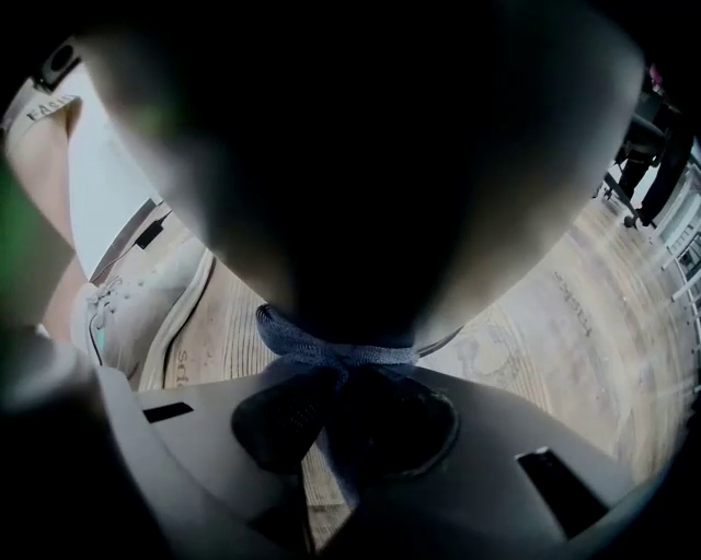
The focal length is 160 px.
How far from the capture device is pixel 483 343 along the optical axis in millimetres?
118

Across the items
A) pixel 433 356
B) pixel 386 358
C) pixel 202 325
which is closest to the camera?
pixel 386 358

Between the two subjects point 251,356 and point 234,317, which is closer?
point 251,356

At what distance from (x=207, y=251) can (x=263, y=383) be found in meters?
0.262

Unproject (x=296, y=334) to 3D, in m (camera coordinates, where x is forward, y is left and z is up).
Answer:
(0.104, 0.034, -0.038)

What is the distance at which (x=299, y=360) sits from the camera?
0.323 feet

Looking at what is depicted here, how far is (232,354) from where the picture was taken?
147mm

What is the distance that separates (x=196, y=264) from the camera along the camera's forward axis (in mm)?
198

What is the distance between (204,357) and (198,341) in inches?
1.01

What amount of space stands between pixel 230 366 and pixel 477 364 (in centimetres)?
23.4

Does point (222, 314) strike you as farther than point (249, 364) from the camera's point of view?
Yes

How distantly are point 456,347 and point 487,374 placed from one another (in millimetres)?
38

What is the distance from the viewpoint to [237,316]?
174mm

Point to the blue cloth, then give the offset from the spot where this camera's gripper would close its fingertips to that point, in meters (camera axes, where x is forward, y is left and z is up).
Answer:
[328, 352], offset (-0.005, 0.006, 0.004)

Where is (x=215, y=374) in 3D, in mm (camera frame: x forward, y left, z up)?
(135, 142, -105)

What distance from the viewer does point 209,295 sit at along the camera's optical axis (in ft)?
0.647

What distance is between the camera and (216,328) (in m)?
0.167

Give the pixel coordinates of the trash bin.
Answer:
[362, 163]

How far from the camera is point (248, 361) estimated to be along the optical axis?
0.465 feet
